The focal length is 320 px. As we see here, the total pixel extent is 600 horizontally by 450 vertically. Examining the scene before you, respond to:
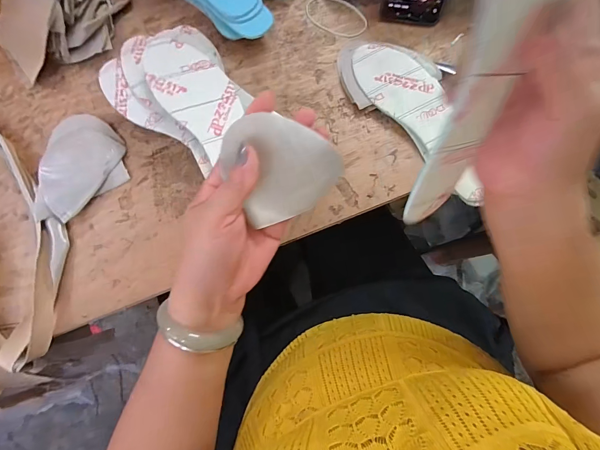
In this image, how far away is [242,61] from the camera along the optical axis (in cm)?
41.3

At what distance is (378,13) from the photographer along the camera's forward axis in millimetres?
423

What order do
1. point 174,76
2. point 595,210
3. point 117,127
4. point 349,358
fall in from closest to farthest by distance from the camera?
point 349,358, point 174,76, point 117,127, point 595,210

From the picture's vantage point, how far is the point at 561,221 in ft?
0.685

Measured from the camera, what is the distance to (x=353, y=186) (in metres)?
0.369

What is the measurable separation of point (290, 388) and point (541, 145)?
0.914ft

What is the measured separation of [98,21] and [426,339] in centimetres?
54.2

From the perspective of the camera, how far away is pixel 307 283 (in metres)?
0.588

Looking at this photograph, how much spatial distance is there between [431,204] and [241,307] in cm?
17.7

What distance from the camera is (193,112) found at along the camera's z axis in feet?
1.081

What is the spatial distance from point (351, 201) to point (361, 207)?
0.014 metres

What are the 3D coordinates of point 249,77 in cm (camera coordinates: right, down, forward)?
(-6.5, -18.9, 40.9)

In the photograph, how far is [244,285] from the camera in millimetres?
258

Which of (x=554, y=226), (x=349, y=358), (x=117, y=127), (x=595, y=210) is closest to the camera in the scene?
(x=554, y=226)

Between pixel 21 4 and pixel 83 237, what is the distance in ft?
1.020

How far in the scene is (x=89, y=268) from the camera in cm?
35.4

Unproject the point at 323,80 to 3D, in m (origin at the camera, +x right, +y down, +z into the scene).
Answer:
(0.030, -0.186, 0.407)

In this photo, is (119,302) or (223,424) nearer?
(119,302)

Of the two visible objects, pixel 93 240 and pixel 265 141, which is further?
pixel 93 240

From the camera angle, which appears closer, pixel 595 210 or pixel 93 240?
pixel 93 240

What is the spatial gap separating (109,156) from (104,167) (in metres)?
0.014

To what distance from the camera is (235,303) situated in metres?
0.263

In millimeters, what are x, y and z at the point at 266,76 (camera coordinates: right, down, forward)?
(-43, -192, 410)
